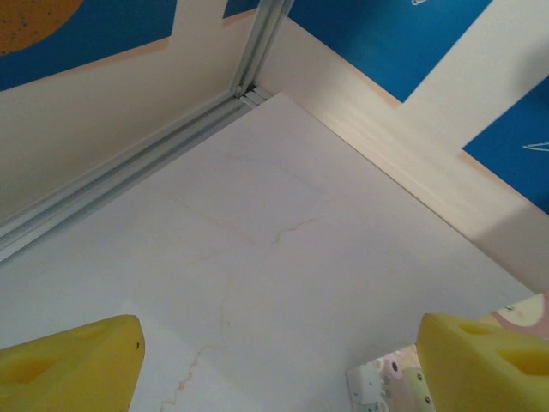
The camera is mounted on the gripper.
The gripper needs to line up with the bag located at (386, 384); what side-to-side move does that take?
A. right by 11.4 cm
B. left by 11.4 cm
=> A
What's the forward offset of the bag located at (386, 384) from the fingertips along the tool axis?
A. 63.4 cm
B. 32.5 cm
C. 16.6 cm
=> C
In the end effector frame, what up/down move lines me up with the bag located at (386, 384)?
A. down by 24.8 cm
B. up by 24.8 cm
=> A
